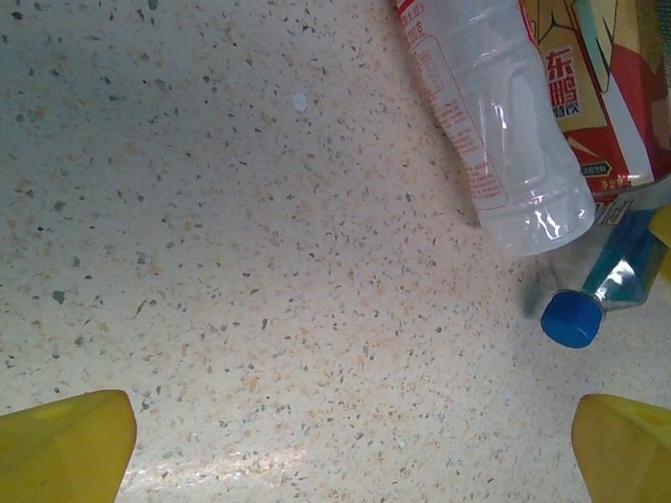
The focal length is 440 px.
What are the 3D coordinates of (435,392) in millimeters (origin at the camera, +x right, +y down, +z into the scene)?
(54, 77, 238)

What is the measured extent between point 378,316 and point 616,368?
26.8cm

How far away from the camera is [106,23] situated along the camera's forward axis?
147mm

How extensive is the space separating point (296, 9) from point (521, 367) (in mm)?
244

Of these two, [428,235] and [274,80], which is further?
[428,235]

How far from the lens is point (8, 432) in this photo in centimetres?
7.3

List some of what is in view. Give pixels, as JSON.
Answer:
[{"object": "clear red-capped bottle", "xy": [494, 131]}]

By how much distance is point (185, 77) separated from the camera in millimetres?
161

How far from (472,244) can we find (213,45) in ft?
0.551

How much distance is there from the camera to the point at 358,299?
0.680ft

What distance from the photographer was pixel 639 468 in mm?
71

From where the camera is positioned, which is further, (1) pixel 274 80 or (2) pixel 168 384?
(1) pixel 274 80

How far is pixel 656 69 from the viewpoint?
9.22 inches

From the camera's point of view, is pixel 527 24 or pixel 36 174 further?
pixel 527 24

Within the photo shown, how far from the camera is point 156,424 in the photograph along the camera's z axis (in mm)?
158

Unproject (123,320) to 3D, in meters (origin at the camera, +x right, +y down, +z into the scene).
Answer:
(-0.072, 0.024, 0.151)

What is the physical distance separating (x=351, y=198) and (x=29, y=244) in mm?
124

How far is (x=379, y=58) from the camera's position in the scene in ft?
0.692
